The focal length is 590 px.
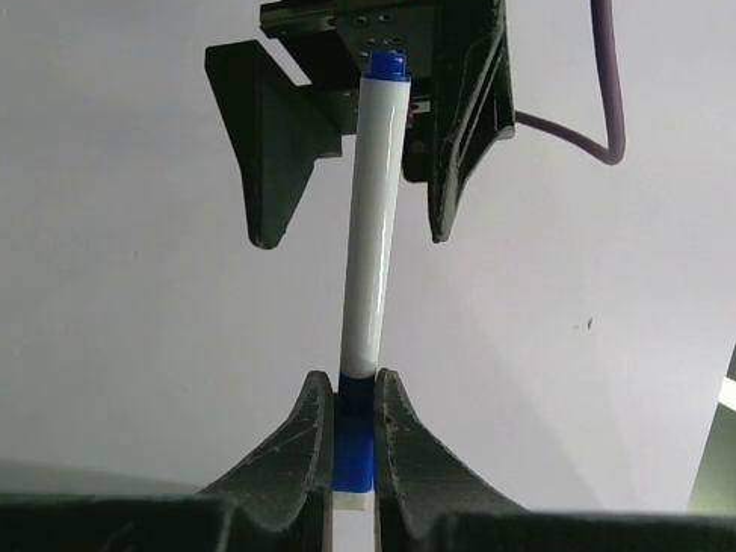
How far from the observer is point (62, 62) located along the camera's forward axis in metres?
0.546

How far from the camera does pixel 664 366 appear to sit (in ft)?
2.521

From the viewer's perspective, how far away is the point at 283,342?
647 millimetres

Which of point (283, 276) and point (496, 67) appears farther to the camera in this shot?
point (283, 276)

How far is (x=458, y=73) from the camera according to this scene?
203 mm

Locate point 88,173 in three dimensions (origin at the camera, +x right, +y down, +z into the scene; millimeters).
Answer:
(-267, -98, 570)

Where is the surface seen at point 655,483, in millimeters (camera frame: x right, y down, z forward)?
(403, 290, 808)

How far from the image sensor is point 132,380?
0.619 meters

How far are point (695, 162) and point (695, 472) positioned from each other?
0.437 metres

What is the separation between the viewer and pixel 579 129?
672mm

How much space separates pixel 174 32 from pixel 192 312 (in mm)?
271

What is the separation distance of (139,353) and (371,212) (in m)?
0.552

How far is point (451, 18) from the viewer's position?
208 millimetres

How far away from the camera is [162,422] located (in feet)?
2.085

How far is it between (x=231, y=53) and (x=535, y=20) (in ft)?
1.652

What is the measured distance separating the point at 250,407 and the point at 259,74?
1.616ft

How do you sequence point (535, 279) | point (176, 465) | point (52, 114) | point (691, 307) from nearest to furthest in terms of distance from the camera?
point (52, 114) < point (176, 465) < point (535, 279) < point (691, 307)

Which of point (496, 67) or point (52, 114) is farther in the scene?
point (52, 114)

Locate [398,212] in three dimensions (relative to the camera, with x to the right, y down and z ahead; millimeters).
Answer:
(33, -68, 646)

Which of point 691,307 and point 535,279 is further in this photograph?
point 691,307

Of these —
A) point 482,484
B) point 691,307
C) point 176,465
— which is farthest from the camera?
point 691,307

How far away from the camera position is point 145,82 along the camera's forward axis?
0.565 metres

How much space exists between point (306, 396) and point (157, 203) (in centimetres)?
51.6
